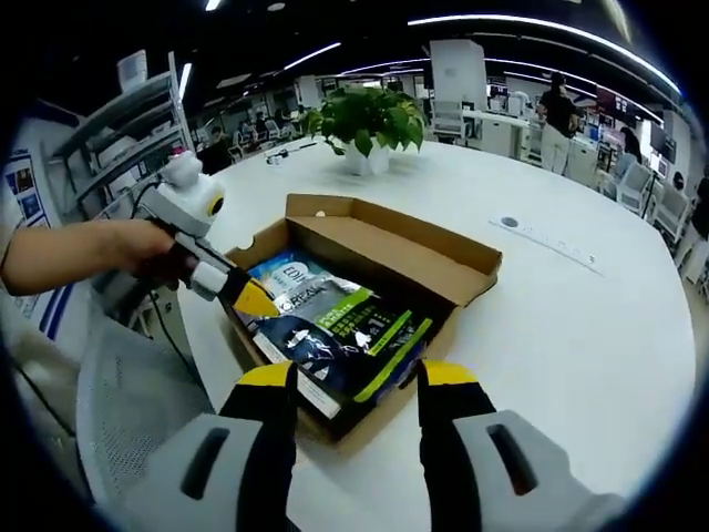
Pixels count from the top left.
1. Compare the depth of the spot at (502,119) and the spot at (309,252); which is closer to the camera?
the spot at (309,252)
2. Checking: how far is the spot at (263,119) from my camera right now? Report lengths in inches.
201.1 in
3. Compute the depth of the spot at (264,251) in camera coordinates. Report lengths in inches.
13.7 in
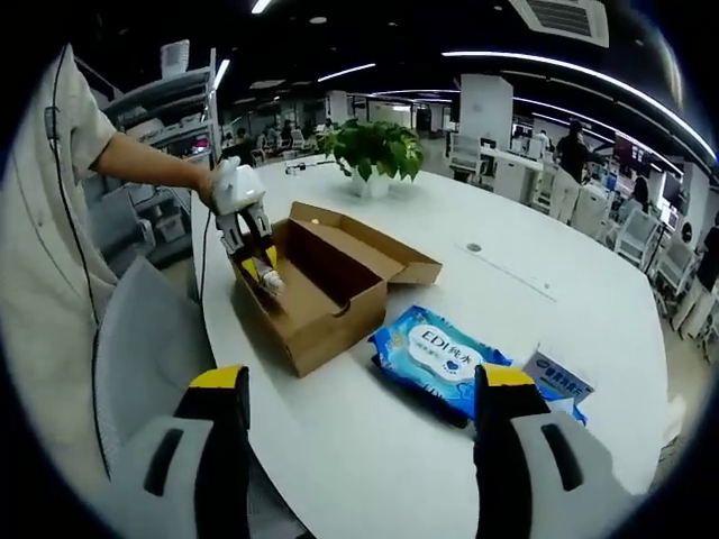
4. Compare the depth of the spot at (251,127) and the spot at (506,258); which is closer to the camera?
the spot at (506,258)
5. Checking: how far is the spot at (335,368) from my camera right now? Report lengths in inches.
11.8 in
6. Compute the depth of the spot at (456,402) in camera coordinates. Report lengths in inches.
8.2 in
